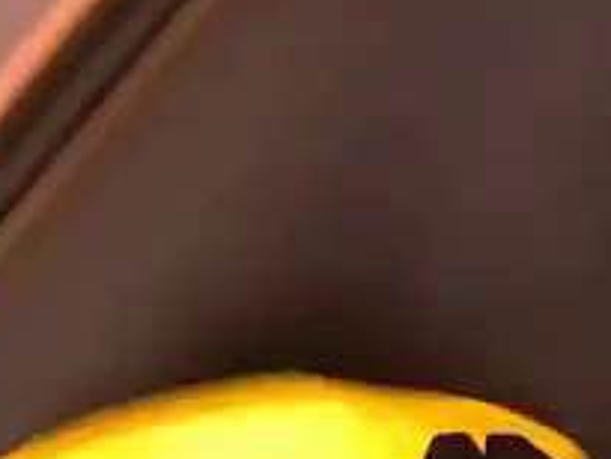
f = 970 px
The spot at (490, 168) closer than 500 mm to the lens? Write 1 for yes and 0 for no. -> 1
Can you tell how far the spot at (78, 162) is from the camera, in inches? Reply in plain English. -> Along the camera's viewing axis, the spot at (78, 162) is 12.3 in out.
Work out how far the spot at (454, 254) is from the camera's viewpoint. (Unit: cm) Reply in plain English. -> The spot at (454, 254) lies at roughly 30.8 cm from the camera.
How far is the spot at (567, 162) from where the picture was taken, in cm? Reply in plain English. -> The estimated depth of the spot at (567, 162) from the camera is 30.7 cm.
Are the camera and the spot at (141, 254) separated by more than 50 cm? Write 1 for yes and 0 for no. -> 0
